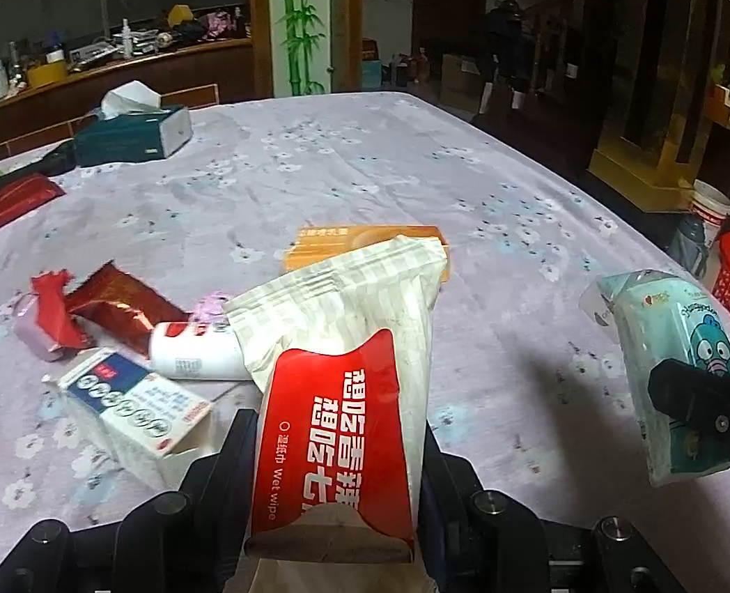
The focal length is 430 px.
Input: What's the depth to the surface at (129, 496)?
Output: Roughly 15.9 centimeters from the viewpoint.
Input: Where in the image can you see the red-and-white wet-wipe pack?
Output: (342, 405)
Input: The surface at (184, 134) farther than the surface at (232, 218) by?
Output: The surface at (184, 134) is farther by 15.7 centimeters.
